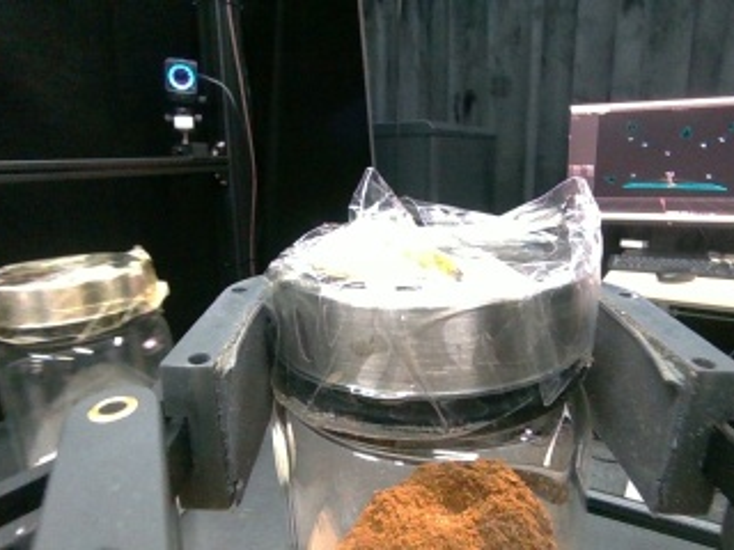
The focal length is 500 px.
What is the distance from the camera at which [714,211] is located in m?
1.59

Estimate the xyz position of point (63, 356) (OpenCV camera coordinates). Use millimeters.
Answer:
(-99, 27, 165)

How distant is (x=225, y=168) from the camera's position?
4.192 feet

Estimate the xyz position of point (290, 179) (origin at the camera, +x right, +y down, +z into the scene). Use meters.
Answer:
(-0.198, -0.248, 1.305)

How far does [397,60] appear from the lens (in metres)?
2.33

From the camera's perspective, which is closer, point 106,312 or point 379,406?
point 379,406

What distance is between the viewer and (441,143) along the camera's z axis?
1.69m

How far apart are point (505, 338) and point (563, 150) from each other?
2157 mm

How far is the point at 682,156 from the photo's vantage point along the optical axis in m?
1.61

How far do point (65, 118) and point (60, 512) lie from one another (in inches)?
49.46

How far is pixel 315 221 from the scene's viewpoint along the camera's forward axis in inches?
52.90

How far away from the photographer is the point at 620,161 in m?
1.70

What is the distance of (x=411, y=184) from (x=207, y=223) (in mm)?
678

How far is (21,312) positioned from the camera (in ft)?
0.53

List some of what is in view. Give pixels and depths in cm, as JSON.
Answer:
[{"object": "brown-powder jar", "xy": [436, 459], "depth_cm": 7.4}]

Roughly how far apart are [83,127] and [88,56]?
155mm

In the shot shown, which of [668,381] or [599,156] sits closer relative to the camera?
[668,381]

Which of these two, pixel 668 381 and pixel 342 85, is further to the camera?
pixel 342 85
